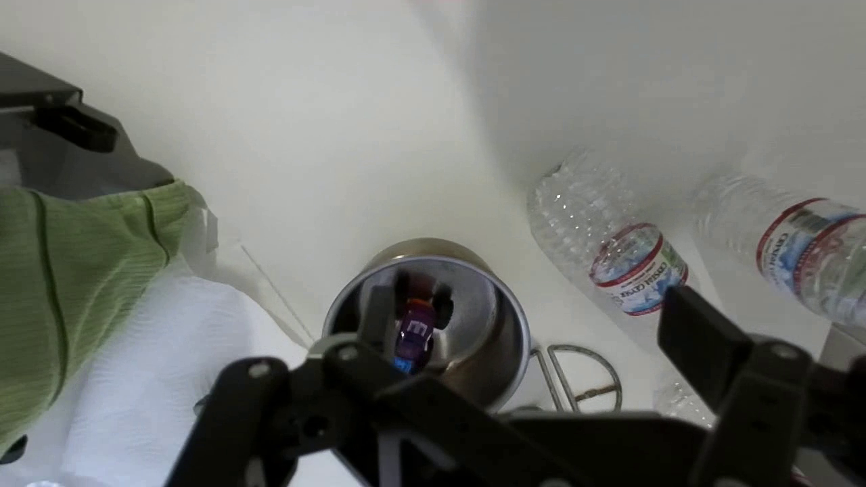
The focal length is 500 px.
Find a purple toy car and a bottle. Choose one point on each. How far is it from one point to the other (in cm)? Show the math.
Purple toy car: at (413, 345), depth ≈ 40.8 cm
Bottle: at (792, 234), depth ≈ 31.0 cm
Difference in the image plane ≈ 25.7 cm
Depth difference = 40.8 - 31.0 = 9.8 cm
Straight-line distance = √(difference in the image plane² + depth difference²) = √(25.7² + 9.8²) = 27.5 cm
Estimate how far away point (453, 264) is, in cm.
42.8
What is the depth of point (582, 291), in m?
0.44
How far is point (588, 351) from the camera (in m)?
0.46
